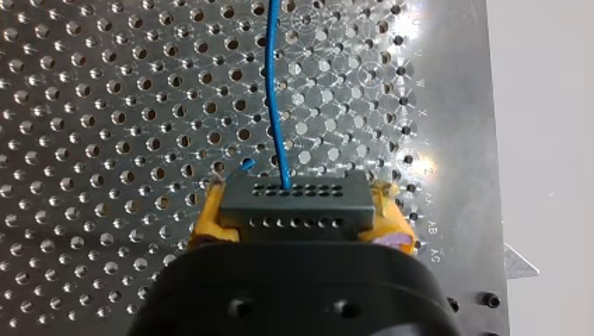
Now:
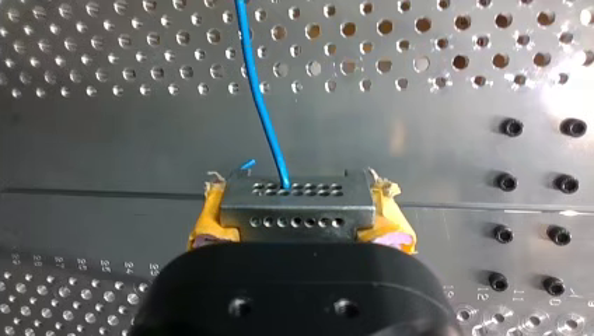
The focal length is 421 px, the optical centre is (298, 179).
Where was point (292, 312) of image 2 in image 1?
on the gripper
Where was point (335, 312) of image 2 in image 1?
on the gripper
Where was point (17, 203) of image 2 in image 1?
out of view
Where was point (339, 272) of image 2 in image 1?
on the gripper
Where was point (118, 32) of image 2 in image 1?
out of view
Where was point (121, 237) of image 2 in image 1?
out of view
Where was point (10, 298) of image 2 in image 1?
out of view
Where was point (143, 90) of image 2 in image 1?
out of view
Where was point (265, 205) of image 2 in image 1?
moved
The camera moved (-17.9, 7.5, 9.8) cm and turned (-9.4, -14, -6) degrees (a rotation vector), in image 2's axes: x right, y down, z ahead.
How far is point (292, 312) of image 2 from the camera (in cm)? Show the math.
Same point in image 1: it moves with the camera, so can't triangulate
Estimated depth ≈ 7.5 cm
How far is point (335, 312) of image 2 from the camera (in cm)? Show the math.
Same point in image 1: it moves with the camera, so can't triangulate
Estimated depth ≈ 7.6 cm
